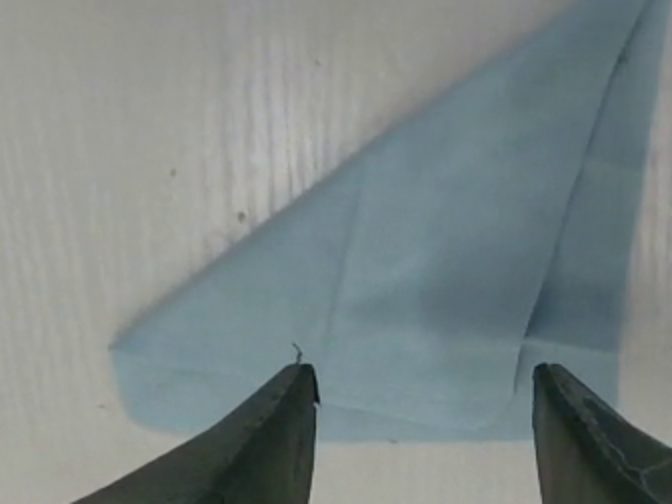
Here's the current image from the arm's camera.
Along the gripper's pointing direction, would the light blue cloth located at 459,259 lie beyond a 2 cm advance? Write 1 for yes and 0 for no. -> 1
